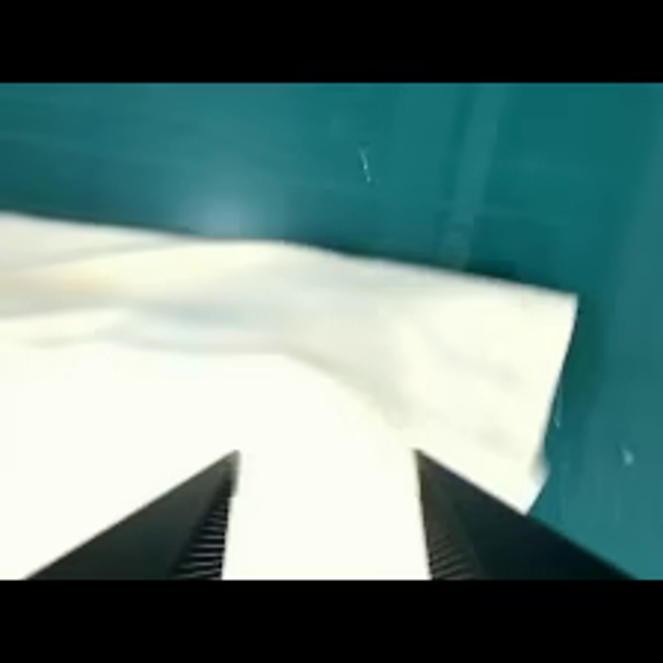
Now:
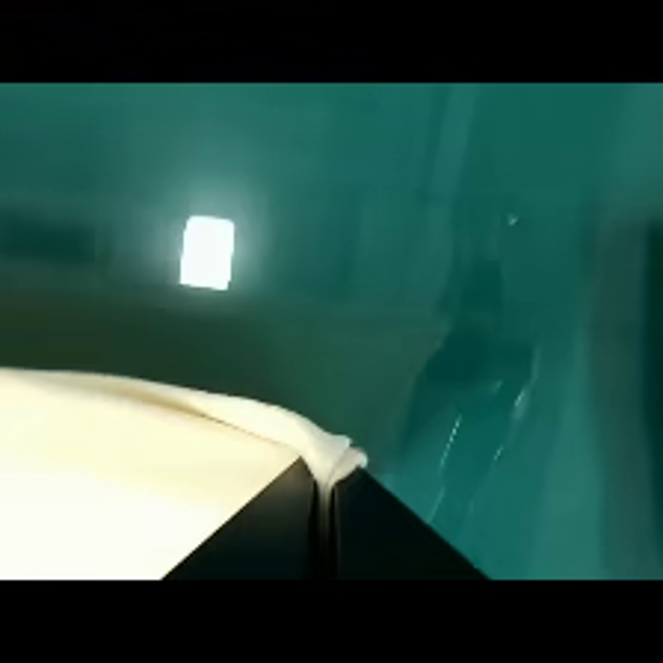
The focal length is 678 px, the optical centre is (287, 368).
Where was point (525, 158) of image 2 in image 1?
out of view
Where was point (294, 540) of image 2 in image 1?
on the gripper
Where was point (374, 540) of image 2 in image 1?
on the gripper
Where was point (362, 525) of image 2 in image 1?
on the gripper
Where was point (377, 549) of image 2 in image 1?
on the gripper
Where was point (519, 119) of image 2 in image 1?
out of view
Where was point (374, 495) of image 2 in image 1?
on the gripper
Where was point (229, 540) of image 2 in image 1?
on the gripper
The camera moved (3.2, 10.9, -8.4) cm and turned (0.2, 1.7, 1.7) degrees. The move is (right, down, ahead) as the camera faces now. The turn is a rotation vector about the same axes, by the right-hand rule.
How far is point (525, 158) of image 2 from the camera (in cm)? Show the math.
Match in image 1: out of view, so can't triangulate
Estimated depth ≈ 33.9 cm
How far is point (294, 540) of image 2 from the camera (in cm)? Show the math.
Match in image 1: it moves with the camera, so can't triangulate
Estimated depth ≈ 11.8 cm
